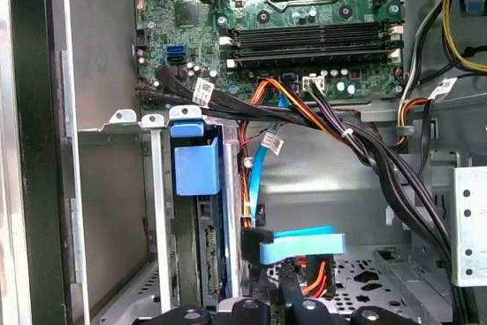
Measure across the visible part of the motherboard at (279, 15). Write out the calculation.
Real size ≈ 24.2 cm
Edge pixels: (136, 15), (400, 15)
Apparent size = 400 - 136 = 264 px
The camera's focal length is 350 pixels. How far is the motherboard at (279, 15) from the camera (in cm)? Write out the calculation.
Depth = focal length * real size / apparent size = 350 * 24.2 / 264 = 32.1 cm
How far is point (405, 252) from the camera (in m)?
0.33
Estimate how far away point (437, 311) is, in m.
0.22
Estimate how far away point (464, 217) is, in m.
0.17
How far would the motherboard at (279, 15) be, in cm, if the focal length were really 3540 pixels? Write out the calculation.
Depth = focal length * real size / apparent size = 3540 * 24.2 / 264 = 324.5 cm
